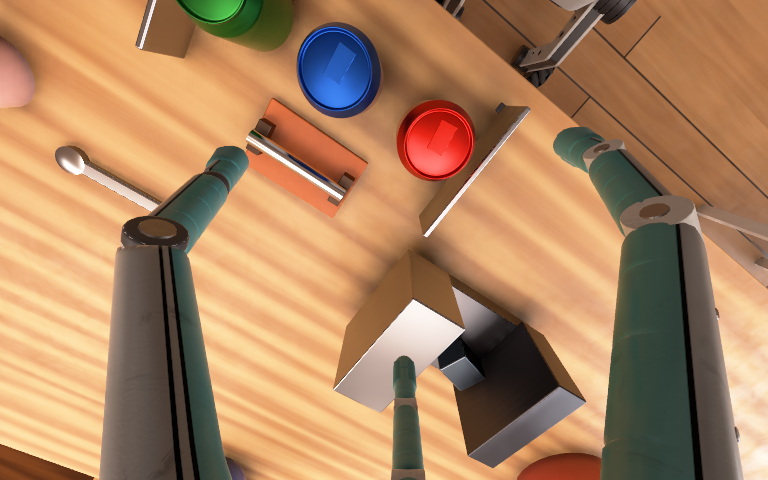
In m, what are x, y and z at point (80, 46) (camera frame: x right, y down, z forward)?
(-0.306, -0.195, 0.310)

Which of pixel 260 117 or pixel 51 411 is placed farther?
pixel 51 411

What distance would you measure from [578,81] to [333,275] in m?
1.05

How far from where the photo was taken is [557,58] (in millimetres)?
745

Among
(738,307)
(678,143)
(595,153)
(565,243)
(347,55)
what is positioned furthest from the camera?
(678,143)

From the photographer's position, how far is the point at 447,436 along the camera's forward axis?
0.54 m

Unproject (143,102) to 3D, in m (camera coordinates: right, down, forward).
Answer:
(-0.258, -0.147, 0.330)

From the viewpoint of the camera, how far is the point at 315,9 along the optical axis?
292 mm

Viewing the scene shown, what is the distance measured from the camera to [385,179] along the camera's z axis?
1.169 ft

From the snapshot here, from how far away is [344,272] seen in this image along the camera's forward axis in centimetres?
40.9

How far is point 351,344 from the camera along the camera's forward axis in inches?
13.54

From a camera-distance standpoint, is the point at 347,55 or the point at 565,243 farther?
the point at 565,243

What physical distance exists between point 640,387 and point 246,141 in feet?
1.12

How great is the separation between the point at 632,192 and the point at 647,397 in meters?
0.06

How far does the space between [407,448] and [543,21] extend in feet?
3.87

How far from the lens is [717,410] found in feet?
0.14

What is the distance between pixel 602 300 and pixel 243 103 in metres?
0.51

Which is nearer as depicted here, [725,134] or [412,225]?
[412,225]

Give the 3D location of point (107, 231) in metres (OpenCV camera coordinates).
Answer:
(-0.354, -0.011, 0.394)

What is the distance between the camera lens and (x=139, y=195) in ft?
1.20

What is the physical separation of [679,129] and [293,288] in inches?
52.98

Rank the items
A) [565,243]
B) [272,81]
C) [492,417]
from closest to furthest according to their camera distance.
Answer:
[272,81] < [492,417] < [565,243]

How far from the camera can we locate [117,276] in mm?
69
